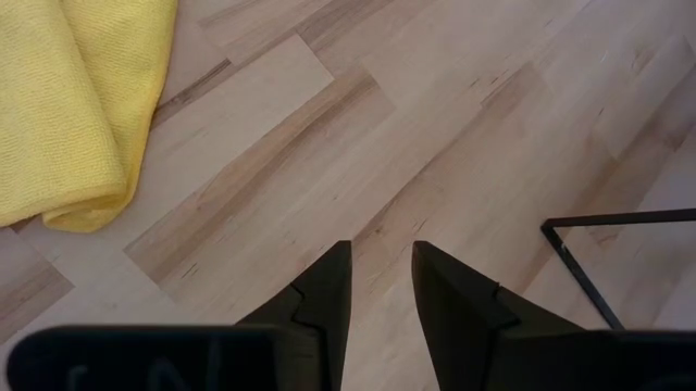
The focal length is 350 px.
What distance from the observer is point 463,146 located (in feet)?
0.955

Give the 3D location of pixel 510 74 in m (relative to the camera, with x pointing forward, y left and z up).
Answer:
(0.313, -0.143, 0.112)

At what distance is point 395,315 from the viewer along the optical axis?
10.31 inches

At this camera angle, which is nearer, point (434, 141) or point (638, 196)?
point (434, 141)

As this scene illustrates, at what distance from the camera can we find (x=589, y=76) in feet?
1.135

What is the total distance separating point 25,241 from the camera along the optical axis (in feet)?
0.629

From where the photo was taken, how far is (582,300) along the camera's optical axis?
322 mm

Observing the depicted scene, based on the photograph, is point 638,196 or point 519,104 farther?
point 638,196

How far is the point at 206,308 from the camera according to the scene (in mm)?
220

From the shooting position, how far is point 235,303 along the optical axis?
0.226 metres

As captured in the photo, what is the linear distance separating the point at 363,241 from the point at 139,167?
0.499ft

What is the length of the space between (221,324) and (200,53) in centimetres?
17.5

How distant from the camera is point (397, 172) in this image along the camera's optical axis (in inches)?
10.61

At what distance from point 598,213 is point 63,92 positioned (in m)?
0.426

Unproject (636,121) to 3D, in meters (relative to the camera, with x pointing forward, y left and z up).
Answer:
(0.363, -0.298, 0.082)

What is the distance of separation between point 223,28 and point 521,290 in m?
0.309

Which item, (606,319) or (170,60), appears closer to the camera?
(170,60)

